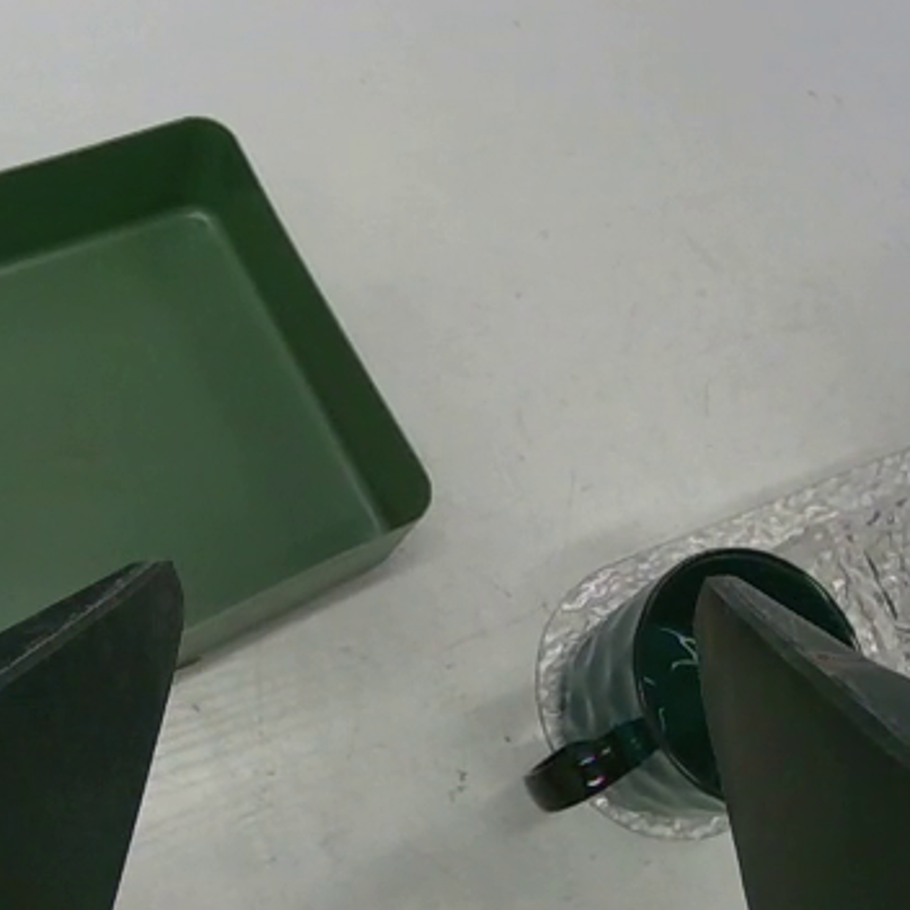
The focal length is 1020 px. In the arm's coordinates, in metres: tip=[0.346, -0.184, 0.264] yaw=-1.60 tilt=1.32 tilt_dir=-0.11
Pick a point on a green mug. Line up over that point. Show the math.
Green mug: at (637, 751)
Where the gripper would land: (260, 791)
Offset right in the picture ≈ 0.114 m
Offset up in the picture ≈ 0.009 m
Picture right, in the arm's axes = (cos(yaw), sin(yaw)) = (cos(-1.60), sin(-1.60)) = (-0.029, -1.000)
Picture up, in the arm's axes = (-sin(yaw), cos(yaw)) = (1.000, -0.029)
Move = offset right * picture right + offset up * picture up = 0.114 * (-0.029, -1.000) + 0.009 * (1.000, -0.029) = (0.006, -0.114) m
Target = tip + move = (0.346, -0.184) + (0.006, -0.114) = (0.352, -0.298) m
Length of the move = sqrt(0.006^2 + (-0.114)^2) = 0.114 m
Lined up to begin with (within 0.02 m)? 0.114 >= 0.02, so no
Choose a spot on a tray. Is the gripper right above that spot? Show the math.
Tray: at (11, 386)
Where the gripper would land: (260, 791)
Offset right in the picture ≈ -0.110 m
Offset up in the picture ≈ 0.145 m
Picture right, in the arm's axes = (cos(yaw), sin(yaw)) = (cos(-1.60), sin(-1.60)) = (-0.029, -1.000)
Picture up, in the arm's axes = (-sin(yaw), cos(yaw)) = (1.000, -0.029)
Move = offset right * picture right + offset up * picture up = -0.110 * (-0.029, -1.000) + 0.145 * (1.000, -0.029) = (0.148, 0.106) m
Target = tip + move = (0.346, -0.184) + (0.148, 0.106) = (0.494, -0.078) m
Length of the move = sqrt(0.148^2 + 0.106^2) = 0.182 m
Lined up (within 0.02 m)? 0.182 >= 0.02, so no
